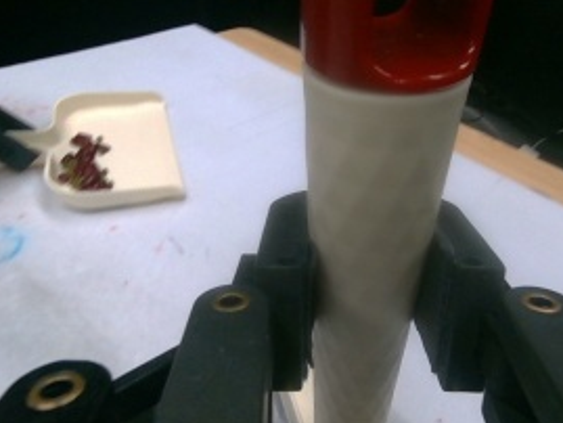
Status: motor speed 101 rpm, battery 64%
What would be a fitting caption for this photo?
A robot gripper holds a white handle with a red end above a table.
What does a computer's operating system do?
It manages the computer's hardware and lets other programs run.
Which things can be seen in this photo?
A black gripper, a white handle with a red end, a cream dustpan with dark reddish bits in it, and a white tabletop with a wooden edge.
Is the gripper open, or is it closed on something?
Closed on something
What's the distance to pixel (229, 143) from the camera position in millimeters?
461 millimetres
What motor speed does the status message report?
101 rpm
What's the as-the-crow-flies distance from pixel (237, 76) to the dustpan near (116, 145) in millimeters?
196 millimetres
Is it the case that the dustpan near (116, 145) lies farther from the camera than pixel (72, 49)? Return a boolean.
False
